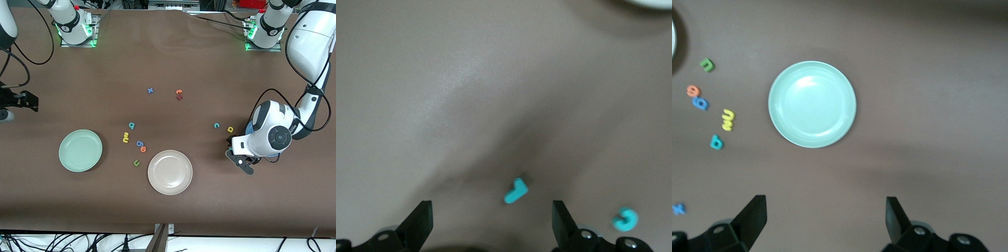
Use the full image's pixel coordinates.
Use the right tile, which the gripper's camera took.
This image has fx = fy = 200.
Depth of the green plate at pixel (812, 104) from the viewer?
Its depth is about 48 cm.

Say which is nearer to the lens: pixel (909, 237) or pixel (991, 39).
Pixel (909, 237) is closest.

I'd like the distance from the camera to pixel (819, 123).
It's 49 cm away.

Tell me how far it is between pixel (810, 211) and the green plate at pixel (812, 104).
28 cm

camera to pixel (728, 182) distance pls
Around 51 cm.

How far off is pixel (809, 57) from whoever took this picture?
That's 48 cm.

